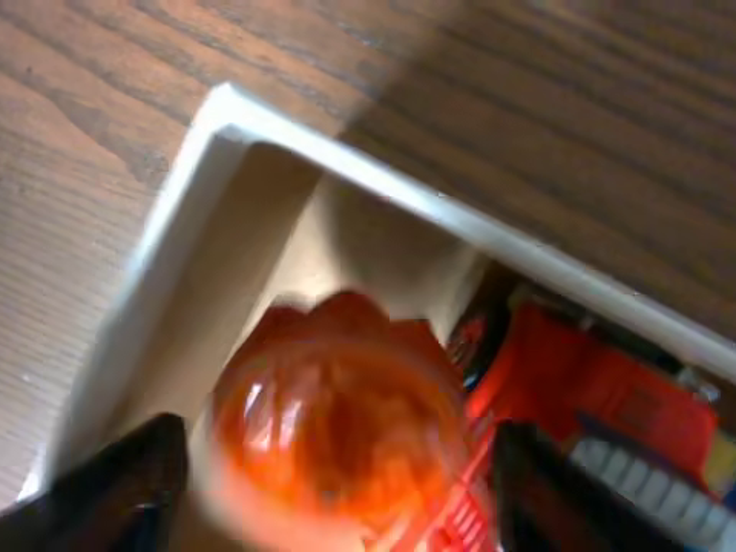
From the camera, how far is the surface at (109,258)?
Roughly 16.2 cm from the viewpoint.

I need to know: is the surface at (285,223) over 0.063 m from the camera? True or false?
True.

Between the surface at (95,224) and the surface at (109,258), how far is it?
Around 1.2 cm, point to point.

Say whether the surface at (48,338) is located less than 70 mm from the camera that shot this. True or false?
False.

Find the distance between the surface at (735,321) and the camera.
Approximately 15.7 cm.

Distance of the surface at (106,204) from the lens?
Around 15.9 cm.

